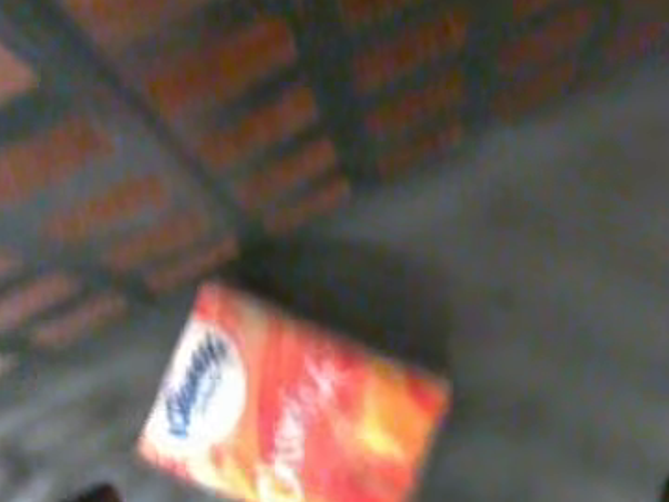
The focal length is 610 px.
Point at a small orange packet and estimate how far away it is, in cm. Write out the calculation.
Location: (292, 421)
Endpoints: (167, 370), (416, 477)
Apparent span = √((416 − 167)² + (477 − 370)²) = 271 px
Actual span ≈ 7.4 cm
Depth = focal length × actual span ÷ apparent span = 610 × 7.4 ÷ 271 = 16.7 cm
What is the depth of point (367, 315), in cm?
19.0
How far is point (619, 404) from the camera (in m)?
0.185
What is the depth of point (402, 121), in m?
0.156
